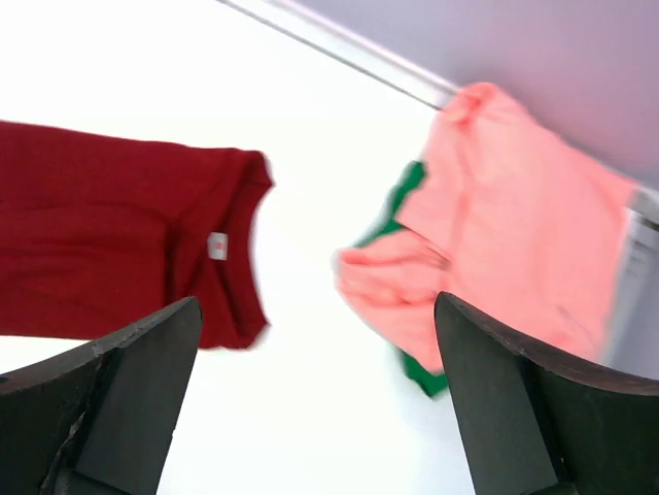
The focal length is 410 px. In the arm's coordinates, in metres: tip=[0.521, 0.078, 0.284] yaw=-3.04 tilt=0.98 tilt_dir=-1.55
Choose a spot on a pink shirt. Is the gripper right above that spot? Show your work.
Pink shirt: pixel (494, 259)
Going straight down, the gripper lands at: (296, 295)
Offset right in the image ≈ 0.169 m
Offset up in the image ≈ 0.029 m
Image right, in the arm's axes = (cos(yaw), sin(yaw)) = (cos(-3.04), sin(-3.04)) = (-0.995, -0.101)
Image up, in the arm's axes = (-sin(yaw), cos(yaw)) = (0.101, -0.995)
Move = offset right × image right + offset up × image up = 0.169 × (-0.995, -0.101) + 0.029 × (0.101, -0.995) = (-0.165, -0.046) m
Goal = tip + move = (0.521, 0.078) + (-0.165, -0.046) = (0.356, 0.032) m
Length of the move = √((-0.165)² + (-0.046)²) = 0.171 m
Lined up (within 0.02 m)? 0.171 ≥ 0.02, so no
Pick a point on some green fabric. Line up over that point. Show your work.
Green fabric: pixel (422, 376)
Going straight down, the gripper lands at: (296, 295)
Offset right in the image ≈ 0.118 m
Offset up in the image ≈ -0.078 m
Image right, in the arm's axes = (cos(yaw), sin(yaw)) = (cos(-3.04), sin(-3.04)) = (-0.995, -0.101)
Image up, in the arm's axes = (-sin(yaw), cos(yaw)) = (0.101, -0.995)
Move = offset right × image right + offset up × image up = 0.118 × (-0.995, -0.101) + (-0.078) × (0.101, -0.995) = (-0.125, 0.066) m
Goal = tip + move = (0.521, 0.078) + (-0.125, 0.066) = (0.396, 0.144) m
Length of the move = √((-0.125)² + 0.066²) = 0.141 m
Lined up before the move (within 0.02 m)? 0.141 ≥ 0.02, so no
